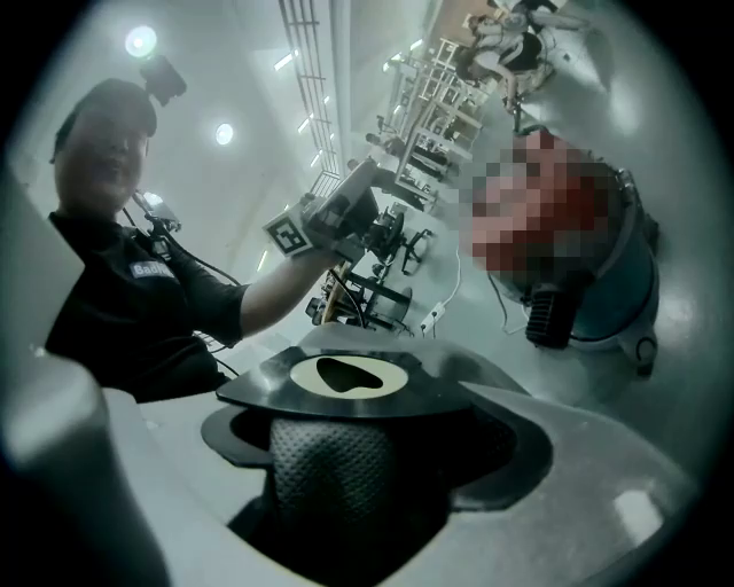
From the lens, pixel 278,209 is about 266.9 in away.
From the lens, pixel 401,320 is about 67.4 in away.
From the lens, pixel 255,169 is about 174.7 in away.
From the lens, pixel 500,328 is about 22.6 in away.
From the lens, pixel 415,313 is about 58.0 in away.
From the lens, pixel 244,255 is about 246.6 in away.
